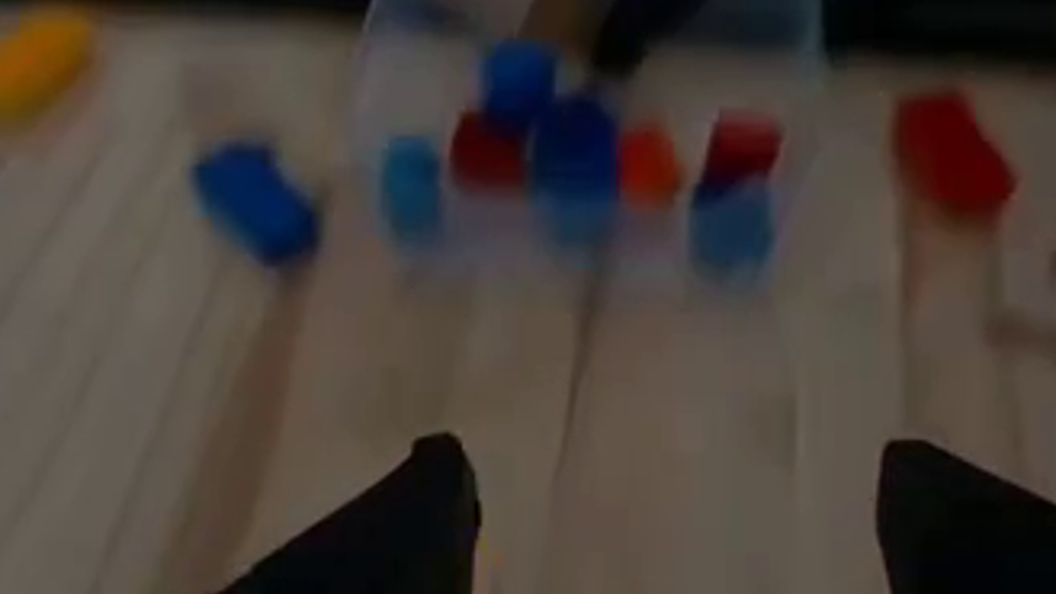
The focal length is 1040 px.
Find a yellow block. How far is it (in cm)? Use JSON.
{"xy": [30, 65], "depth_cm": 53.3}
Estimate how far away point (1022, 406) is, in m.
0.420
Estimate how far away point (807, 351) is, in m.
0.437
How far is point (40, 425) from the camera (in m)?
0.418
